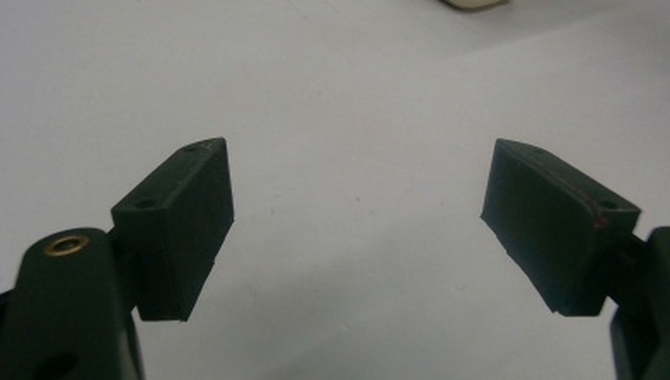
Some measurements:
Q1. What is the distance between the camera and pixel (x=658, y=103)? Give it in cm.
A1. About 26.3 cm.

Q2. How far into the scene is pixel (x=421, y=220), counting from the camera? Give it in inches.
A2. About 7.1 in.

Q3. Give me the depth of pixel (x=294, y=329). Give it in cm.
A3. About 14.4 cm.

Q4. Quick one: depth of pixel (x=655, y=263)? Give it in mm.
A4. About 67 mm.

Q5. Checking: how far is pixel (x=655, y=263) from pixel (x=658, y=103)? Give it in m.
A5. About 0.275 m.

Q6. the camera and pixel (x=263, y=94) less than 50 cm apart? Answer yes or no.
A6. Yes.

